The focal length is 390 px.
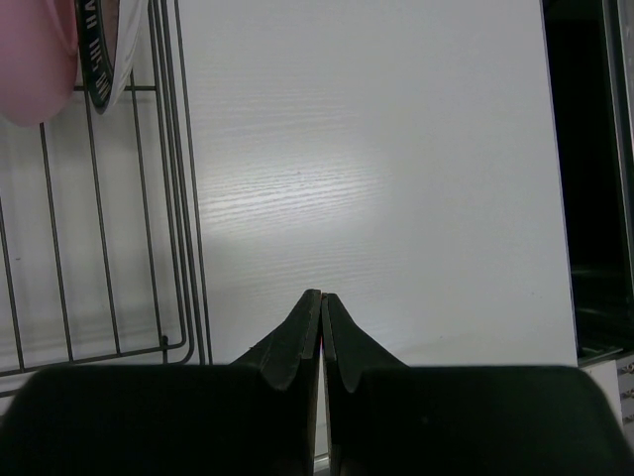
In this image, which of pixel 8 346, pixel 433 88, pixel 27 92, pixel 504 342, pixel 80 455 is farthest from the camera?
pixel 504 342

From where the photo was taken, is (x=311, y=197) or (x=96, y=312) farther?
(x=311, y=197)

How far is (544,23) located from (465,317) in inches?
12.95

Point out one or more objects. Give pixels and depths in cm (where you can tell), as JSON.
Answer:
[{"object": "patterned-rim plate", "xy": [104, 55]}, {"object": "matte white table", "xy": [376, 178], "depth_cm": 36.1}, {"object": "pink plate", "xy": [35, 59], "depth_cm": 17.9}]

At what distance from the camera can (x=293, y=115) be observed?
0.336 m

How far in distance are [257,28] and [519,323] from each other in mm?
386

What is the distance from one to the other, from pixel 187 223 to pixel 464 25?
1.078ft

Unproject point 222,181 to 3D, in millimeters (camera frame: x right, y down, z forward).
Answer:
(-84, -50, 320)

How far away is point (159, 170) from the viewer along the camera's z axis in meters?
0.306

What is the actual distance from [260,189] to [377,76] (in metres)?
0.153

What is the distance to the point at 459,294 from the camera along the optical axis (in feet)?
1.278

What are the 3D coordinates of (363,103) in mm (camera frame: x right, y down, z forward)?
(36, -127, 355)

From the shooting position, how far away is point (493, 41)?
396 millimetres

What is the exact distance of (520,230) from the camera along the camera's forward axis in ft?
1.347

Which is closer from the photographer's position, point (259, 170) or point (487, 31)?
point (259, 170)

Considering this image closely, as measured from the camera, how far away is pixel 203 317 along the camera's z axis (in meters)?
0.316

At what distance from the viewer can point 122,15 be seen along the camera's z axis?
0.173m

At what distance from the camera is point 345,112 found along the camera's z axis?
1.150 feet
